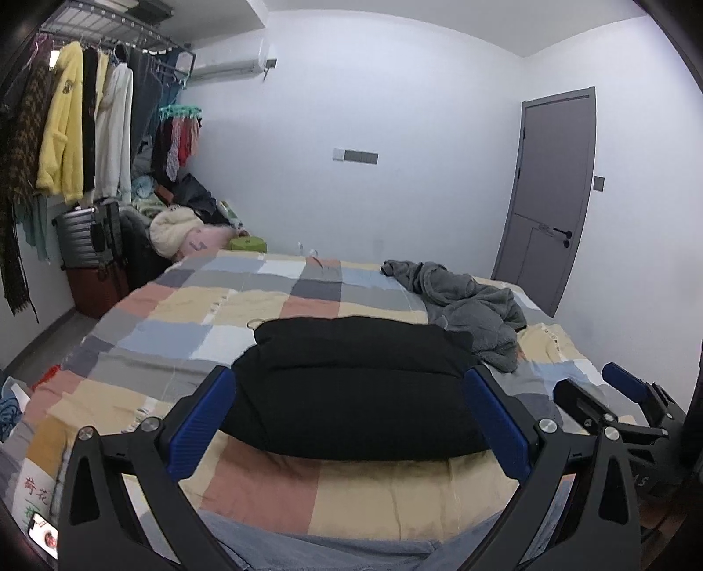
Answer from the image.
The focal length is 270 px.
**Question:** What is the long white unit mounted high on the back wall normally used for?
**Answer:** Cooling or heating the room

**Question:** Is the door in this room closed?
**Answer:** Yes, it's closed.

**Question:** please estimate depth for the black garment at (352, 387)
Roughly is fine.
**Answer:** 15 inches

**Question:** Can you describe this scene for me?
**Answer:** This is a bedroom with plain white walls, where a bed with a patchwork-style checked cover fills most of the view. A folded black garment or similar soft item lies in the middle of the bed, with a crumpled grey fabric item behind it. Clothes hang from a rack on the left above luggage and piled belongings, and a grey door is on the right.

